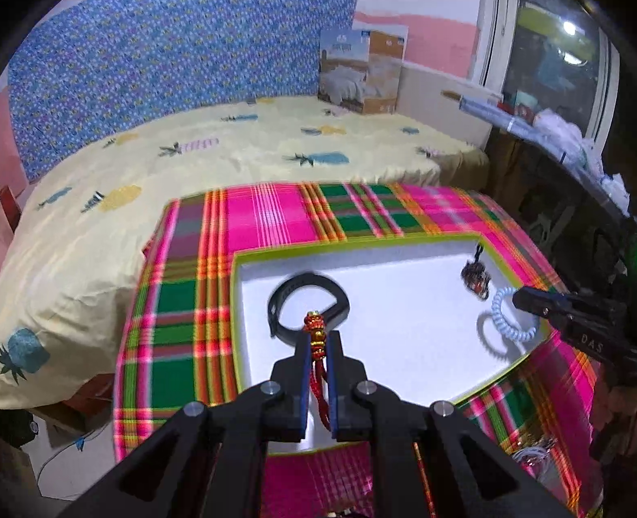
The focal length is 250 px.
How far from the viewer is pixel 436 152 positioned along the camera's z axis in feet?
2.729

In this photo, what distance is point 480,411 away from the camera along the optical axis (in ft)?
0.462

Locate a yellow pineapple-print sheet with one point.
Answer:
[191,157]

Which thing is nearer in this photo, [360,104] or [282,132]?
[282,132]

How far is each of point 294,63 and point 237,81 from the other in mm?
365

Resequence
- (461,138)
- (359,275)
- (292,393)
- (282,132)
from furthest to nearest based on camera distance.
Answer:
1. (461,138)
2. (282,132)
3. (359,275)
4. (292,393)

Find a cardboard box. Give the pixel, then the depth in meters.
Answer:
(361, 72), 1.026 meters

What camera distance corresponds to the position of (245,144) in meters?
0.677

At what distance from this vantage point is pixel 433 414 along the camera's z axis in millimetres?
56

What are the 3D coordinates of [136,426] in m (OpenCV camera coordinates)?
(-0.126, 0.113, 0.107)

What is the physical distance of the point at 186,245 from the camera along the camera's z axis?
0.775 ft

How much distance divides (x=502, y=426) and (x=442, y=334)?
0.348 ft

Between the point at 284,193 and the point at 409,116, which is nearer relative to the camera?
the point at 284,193

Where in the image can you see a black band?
[306, 308]

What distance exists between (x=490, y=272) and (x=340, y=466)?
10.22 inches

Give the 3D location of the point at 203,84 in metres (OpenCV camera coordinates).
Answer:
(-0.559, -0.869, 0.907)

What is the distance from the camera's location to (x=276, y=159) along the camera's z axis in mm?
592

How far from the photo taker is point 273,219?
0.282 metres

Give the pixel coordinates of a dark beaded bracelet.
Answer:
(476, 275)

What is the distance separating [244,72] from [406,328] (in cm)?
138.6

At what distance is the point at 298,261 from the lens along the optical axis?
0.214 meters

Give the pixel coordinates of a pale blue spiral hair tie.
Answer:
[510,316]
